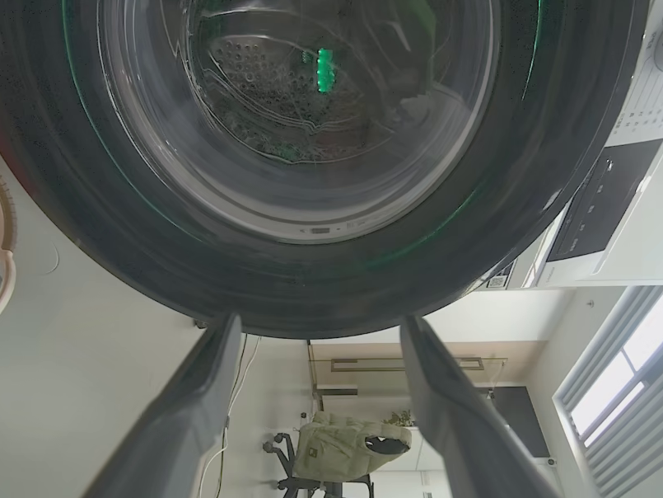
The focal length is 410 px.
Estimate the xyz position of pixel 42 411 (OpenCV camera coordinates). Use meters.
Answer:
(-0.431, 0.242, 0.582)

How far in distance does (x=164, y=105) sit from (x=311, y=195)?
15.3 cm

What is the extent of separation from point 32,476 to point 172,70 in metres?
0.592

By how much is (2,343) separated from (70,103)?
41.0cm

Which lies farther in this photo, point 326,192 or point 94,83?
point 326,192

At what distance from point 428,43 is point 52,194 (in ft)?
1.057

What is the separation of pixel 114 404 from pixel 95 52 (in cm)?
70.5

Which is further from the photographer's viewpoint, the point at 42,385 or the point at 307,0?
the point at 42,385

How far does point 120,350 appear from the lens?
81.2 cm

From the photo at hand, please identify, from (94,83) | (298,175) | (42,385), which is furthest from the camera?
(42,385)

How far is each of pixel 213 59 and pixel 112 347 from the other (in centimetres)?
64.6

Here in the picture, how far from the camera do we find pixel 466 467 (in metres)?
0.064

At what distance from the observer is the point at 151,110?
0.336m

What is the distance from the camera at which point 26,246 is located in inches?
17.42

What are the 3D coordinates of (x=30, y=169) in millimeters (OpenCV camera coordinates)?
(-222, -59, 293)

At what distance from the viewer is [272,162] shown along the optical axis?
1.305ft

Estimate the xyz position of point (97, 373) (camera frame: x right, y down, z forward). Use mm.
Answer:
(-428, 228, 726)

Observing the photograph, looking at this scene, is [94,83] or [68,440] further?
[68,440]

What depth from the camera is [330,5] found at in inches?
13.08

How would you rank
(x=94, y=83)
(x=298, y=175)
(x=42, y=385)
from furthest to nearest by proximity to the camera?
(x=42, y=385)
(x=298, y=175)
(x=94, y=83)

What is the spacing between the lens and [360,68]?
365mm

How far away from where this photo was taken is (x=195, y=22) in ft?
1.098

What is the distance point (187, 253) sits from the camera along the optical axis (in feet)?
1.167
